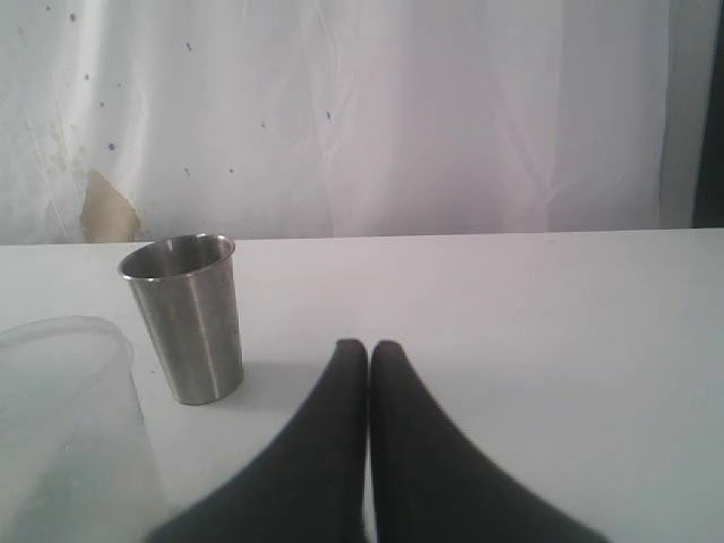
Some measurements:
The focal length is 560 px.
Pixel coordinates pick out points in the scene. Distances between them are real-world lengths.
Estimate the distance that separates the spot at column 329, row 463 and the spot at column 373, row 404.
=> 2.3 cm.
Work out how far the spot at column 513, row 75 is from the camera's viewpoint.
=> 71.0 cm.
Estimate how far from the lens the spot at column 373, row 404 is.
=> 9.5 cm.
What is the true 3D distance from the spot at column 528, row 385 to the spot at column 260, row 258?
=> 42.9 cm.
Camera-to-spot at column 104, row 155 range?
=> 91.2 cm.
